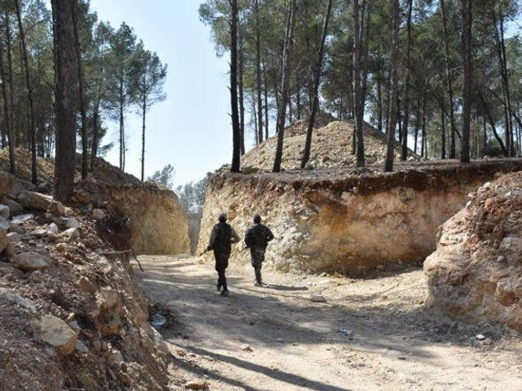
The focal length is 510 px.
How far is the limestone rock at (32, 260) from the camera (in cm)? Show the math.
Opposite edges: (11, 263), (48, 260)
Real span: about 31.2 cm
Span in the image = sqrt((48 - 11)^2 + (263 - 260)^2) = 37 px
Depth = focal length * real span / span in the image = 510 * 31.2 / 37 = 430.1 cm
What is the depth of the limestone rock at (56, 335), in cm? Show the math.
Opposite edges: (30, 322), (76, 348)
Real span: about 34.4 cm
Span in the image = sqrt((76 - 30)^2 + (348 - 322)^2) = 53 px
Depth = focal length * real span / span in the image = 510 * 34.4 / 53 = 331.0 cm
